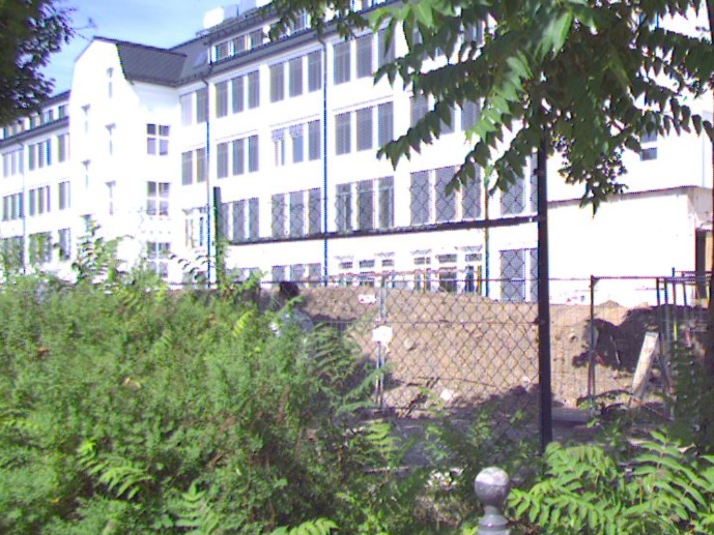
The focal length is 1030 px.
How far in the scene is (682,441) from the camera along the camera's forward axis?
14.1 feet

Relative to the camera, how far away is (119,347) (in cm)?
544

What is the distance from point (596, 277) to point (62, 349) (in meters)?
8.44

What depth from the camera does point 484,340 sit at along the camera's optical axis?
16694 millimetres

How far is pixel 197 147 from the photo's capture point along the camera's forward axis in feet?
236

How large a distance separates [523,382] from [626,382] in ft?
38.0

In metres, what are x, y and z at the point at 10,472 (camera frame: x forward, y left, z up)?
(4.89, 1.56, -0.91)

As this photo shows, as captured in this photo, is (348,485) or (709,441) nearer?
(709,441)

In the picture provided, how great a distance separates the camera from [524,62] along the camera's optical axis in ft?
10.8

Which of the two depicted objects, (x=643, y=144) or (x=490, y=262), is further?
(x=490, y=262)

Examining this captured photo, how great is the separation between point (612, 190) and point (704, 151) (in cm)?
3476

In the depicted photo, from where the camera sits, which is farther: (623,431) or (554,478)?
(554,478)

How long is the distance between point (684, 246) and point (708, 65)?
3439 centimetres

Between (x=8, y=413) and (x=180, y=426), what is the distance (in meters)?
0.89

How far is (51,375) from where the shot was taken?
4920 mm

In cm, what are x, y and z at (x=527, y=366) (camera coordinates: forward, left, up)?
(1613, -275, -152)

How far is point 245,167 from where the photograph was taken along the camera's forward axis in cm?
6658

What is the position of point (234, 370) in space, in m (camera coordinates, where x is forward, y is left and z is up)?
(4.56, 0.52, -0.44)

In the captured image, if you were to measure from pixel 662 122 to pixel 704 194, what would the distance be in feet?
114

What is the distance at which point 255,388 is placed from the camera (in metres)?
4.52

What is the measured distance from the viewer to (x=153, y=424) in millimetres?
4927

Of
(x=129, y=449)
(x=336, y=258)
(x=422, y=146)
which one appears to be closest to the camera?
(x=422, y=146)

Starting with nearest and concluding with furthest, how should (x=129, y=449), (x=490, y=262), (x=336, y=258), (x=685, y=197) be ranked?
(x=129, y=449) → (x=685, y=197) → (x=490, y=262) → (x=336, y=258)
